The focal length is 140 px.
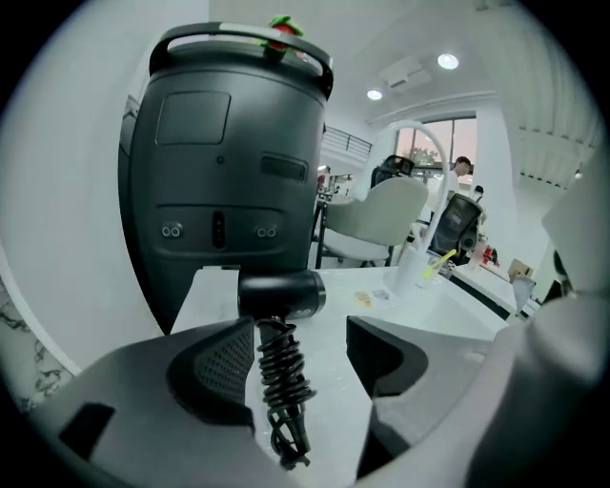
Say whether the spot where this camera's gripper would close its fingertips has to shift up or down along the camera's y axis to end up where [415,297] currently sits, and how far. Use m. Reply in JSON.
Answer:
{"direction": "down", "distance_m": 0.088}

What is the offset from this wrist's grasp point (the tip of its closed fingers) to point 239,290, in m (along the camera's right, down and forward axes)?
(-0.088, 0.002, 0.053)

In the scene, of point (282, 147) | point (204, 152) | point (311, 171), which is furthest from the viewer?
point (311, 171)

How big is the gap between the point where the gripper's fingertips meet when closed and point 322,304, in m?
0.097

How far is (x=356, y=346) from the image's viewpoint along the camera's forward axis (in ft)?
0.239

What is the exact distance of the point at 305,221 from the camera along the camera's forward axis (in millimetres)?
433

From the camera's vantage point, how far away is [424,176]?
12.869ft

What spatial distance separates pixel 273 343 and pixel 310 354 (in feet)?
0.277

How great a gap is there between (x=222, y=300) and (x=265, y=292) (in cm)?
9.4

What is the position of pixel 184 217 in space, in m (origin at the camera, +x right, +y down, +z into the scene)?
(-0.286, -0.065, 0.279)

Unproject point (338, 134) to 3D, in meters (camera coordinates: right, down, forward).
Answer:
(1.399, -4.574, 5.015)

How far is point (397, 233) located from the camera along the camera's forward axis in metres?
0.553

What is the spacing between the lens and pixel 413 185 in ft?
1.361

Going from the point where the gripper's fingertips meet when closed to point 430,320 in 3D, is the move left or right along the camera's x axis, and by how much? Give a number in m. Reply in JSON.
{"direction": "right", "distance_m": 0.287}

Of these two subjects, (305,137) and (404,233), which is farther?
(404,233)

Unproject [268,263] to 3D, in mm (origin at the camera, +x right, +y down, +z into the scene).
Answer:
(-108, 55, 414)

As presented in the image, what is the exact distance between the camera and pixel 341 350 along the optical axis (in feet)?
0.603

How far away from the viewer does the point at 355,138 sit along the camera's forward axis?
5.167 meters

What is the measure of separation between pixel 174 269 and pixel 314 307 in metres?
0.382

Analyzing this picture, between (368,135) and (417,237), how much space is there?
7.178m

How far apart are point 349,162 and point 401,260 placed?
6.639 meters

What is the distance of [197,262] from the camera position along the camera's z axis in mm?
327

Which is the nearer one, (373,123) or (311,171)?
(311,171)

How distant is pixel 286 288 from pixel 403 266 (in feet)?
0.944

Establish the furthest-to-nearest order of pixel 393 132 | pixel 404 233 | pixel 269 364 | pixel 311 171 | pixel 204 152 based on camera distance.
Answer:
pixel 404 233
pixel 311 171
pixel 204 152
pixel 393 132
pixel 269 364

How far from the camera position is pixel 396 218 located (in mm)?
502

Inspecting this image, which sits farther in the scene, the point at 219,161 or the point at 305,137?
the point at 305,137
